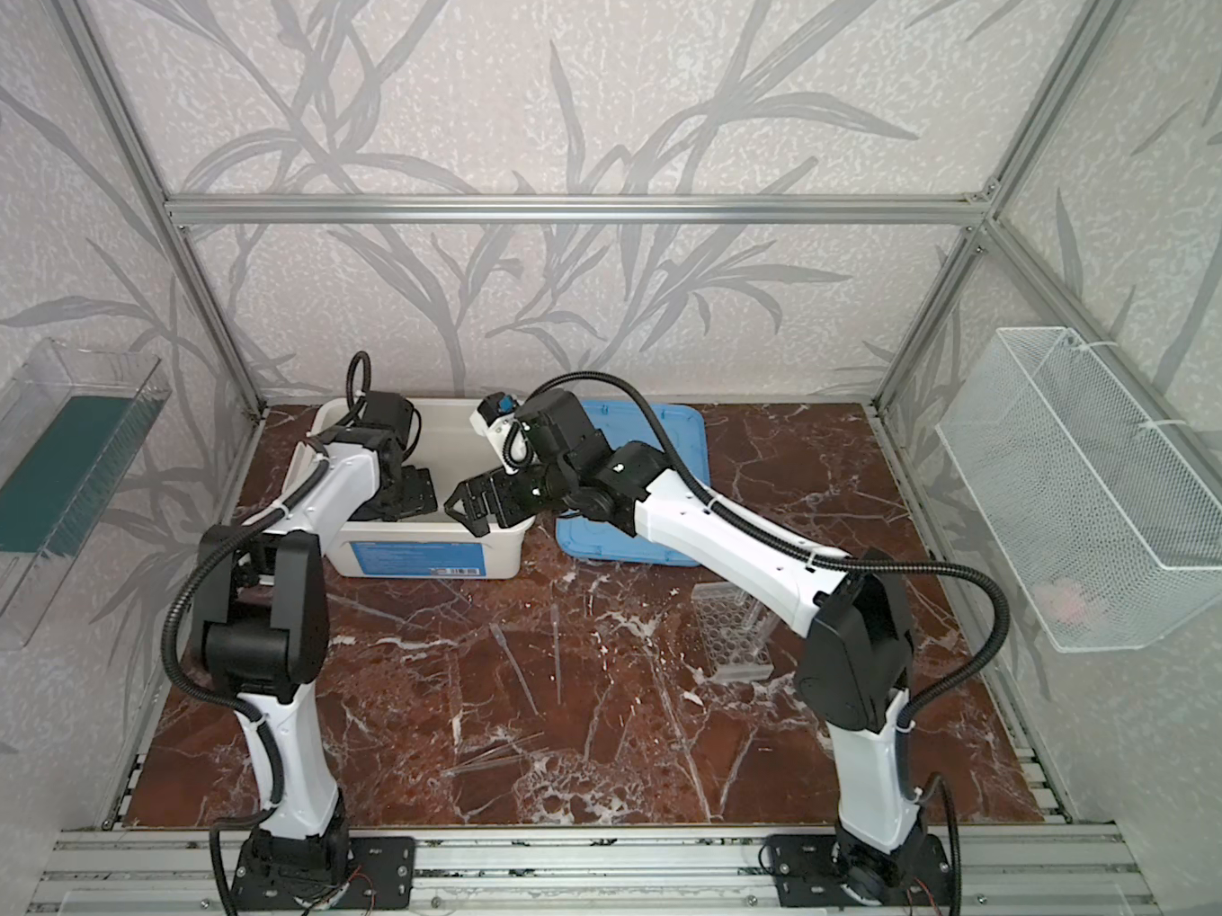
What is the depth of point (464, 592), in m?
0.99
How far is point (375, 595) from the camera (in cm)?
98.6
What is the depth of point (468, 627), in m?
0.95
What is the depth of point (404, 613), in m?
0.97
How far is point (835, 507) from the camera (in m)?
1.09
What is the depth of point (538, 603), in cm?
97.8
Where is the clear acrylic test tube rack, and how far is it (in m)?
(721, 610), 0.940 m
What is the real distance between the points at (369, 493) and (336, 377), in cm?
59.8
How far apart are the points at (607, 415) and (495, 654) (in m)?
0.49
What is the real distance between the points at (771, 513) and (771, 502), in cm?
2.3
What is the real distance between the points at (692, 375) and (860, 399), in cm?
33.8
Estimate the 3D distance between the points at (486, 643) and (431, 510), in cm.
20.6
